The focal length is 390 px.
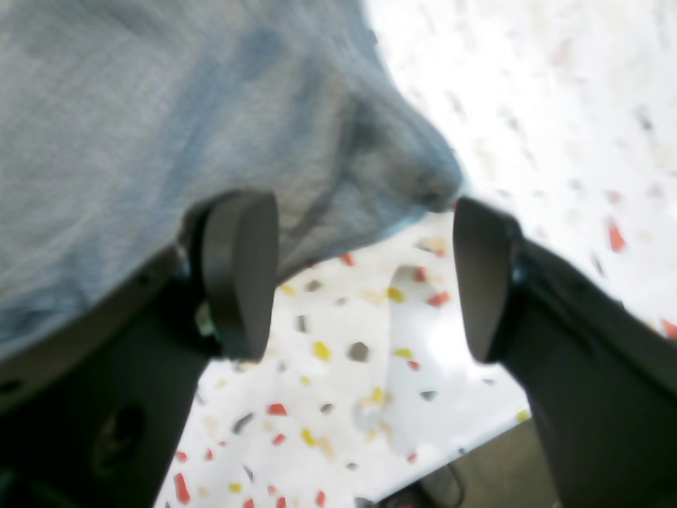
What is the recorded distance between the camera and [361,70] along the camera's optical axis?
0.752 ft

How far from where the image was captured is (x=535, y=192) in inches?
8.27

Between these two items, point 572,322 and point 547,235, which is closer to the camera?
point 572,322

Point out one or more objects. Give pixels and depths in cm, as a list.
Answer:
- table (579, 141): 20.5 cm
- t-shirt (121, 105): 24.1 cm

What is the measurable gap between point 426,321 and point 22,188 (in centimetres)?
26.8

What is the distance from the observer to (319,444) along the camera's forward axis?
9.35 inches

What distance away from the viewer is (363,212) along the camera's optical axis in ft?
0.760

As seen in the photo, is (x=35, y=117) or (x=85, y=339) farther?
(x=35, y=117)

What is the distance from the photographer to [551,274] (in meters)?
0.076

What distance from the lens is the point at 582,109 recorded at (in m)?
0.205

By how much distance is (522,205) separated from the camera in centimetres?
21.1

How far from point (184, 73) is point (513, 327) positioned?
248 millimetres

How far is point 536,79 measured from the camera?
0.210 meters

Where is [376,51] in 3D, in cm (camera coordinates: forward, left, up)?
(23.1, -2.3, 12.2)

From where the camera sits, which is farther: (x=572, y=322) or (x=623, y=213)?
(x=623, y=213)

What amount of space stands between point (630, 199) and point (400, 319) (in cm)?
14.1

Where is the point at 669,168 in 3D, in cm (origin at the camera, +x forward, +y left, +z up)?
(19.4, -17.6, 4.5)

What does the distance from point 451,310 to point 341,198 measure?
9.2cm
